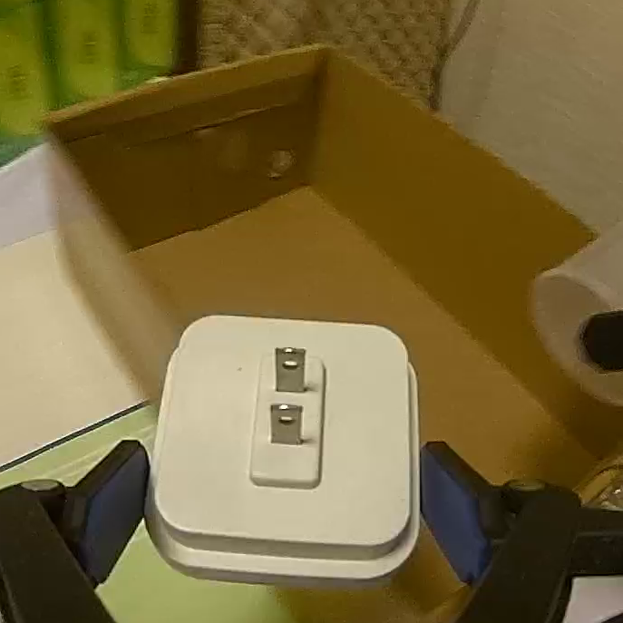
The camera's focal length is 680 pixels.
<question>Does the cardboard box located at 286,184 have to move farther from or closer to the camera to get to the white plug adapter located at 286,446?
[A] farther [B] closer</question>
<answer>B</answer>
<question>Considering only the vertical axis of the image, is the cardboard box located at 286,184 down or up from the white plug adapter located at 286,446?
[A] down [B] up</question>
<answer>B</answer>
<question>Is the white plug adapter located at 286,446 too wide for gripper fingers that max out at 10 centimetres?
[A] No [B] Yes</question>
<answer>A</answer>
